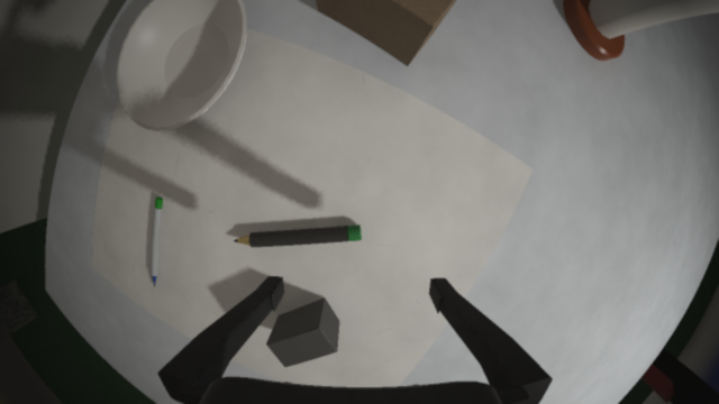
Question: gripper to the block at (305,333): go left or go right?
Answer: left

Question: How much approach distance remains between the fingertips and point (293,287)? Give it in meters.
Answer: ~0.059 m

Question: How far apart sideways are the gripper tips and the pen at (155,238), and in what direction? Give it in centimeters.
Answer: left: 19.4 cm

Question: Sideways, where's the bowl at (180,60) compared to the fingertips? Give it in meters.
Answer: left: 0.158 m

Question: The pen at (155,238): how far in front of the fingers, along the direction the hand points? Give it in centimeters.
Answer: ~5.0 cm

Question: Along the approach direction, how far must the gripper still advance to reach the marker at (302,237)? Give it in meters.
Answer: ~0.047 m

